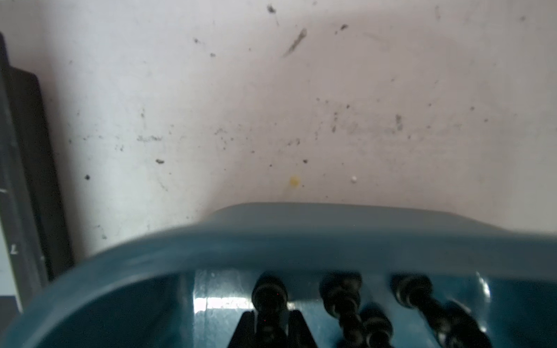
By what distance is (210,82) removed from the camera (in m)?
0.095

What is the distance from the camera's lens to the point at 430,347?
10.5 cm

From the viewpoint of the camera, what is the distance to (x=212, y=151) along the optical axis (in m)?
0.098

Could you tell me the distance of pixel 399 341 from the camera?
0.345 feet

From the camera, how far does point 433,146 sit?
0.321ft

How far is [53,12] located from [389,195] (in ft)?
0.488

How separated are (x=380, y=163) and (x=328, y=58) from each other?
0.044 meters

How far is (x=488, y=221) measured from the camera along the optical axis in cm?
10.2

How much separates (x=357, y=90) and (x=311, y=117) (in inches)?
0.79

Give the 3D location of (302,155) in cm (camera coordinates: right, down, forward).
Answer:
(0.9, -0.7, 9.8)

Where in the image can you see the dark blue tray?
(304,236)

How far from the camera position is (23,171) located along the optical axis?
78 millimetres

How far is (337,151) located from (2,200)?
0.125m

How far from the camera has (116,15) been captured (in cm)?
9.1

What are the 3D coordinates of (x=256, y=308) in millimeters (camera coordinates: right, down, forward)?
(-9, 51, 92)
